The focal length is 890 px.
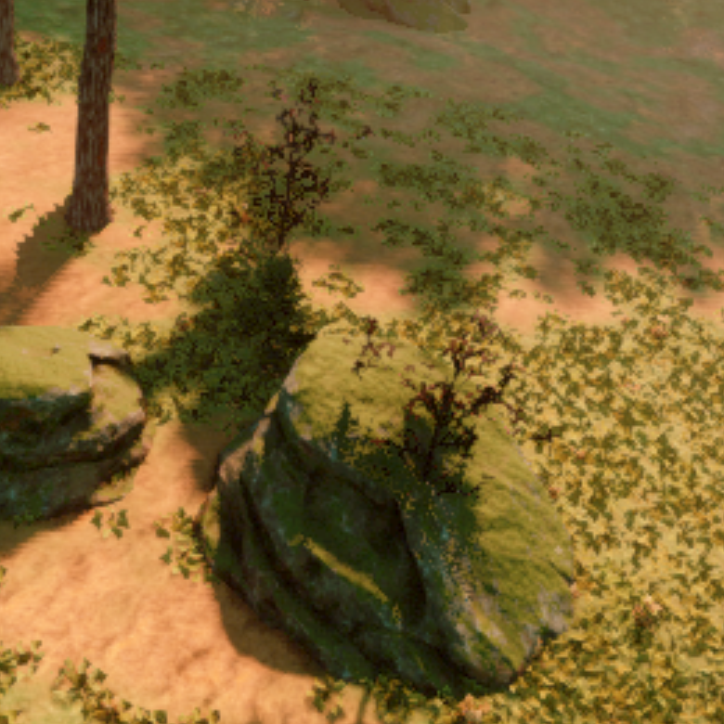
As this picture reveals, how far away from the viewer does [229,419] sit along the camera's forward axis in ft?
70.5

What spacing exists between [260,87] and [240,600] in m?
24.2

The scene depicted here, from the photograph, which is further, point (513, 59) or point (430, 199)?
point (513, 59)

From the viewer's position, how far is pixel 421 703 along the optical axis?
57.7 ft

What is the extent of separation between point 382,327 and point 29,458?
10.7 meters

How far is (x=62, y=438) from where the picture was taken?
726 inches

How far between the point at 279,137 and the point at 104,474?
1757 cm

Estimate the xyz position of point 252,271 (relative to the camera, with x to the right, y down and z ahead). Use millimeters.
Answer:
(-3330, -2827, 26162)

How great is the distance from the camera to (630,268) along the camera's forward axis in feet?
99.3

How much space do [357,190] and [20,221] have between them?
37.6 ft

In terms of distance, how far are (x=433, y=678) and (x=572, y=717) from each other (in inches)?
104

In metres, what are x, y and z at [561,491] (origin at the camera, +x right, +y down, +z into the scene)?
(4.53, 2.80, 21.99)

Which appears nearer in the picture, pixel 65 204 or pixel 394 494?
pixel 394 494

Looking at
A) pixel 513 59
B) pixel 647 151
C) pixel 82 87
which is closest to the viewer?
pixel 82 87

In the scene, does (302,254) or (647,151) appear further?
(647,151)

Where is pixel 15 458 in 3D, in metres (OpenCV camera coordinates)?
(-7.10, 1.84, 18.10)

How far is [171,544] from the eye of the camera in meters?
18.9

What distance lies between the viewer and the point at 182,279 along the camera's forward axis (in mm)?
25346

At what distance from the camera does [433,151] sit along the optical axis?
34189 millimetres

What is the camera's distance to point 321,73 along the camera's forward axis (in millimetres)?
38164

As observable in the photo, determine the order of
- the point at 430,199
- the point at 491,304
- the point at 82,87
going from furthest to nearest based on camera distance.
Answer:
the point at 430,199 > the point at 491,304 > the point at 82,87

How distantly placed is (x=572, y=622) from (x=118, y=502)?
31.6ft

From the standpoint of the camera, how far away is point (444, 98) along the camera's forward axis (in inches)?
1511
